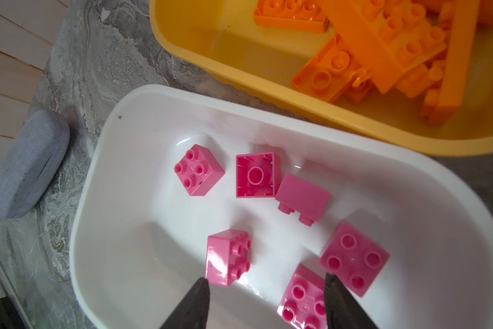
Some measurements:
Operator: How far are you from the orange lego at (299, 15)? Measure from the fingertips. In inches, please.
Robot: About 7.4 inches.
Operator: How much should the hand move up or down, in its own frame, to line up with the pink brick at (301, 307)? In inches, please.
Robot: Move the gripper 1.9 inches down.
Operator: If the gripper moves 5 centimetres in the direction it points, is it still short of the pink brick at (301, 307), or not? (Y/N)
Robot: N
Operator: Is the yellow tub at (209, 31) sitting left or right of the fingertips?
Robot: It's left for the yellow tub at (209, 31).
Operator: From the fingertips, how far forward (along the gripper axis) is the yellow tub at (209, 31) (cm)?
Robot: Approximately 17.1 centimetres.
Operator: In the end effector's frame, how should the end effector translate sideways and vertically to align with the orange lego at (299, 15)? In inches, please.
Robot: Move 1.3 inches right and 4.9 inches up.
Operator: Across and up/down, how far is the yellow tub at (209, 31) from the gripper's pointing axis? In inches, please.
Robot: It's 1.9 inches left and 4.6 inches up.
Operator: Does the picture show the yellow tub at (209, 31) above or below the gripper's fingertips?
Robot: The yellow tub at (209, 31) appears above the gripper's fingertips in the picture.
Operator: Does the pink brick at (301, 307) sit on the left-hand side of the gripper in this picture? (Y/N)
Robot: N
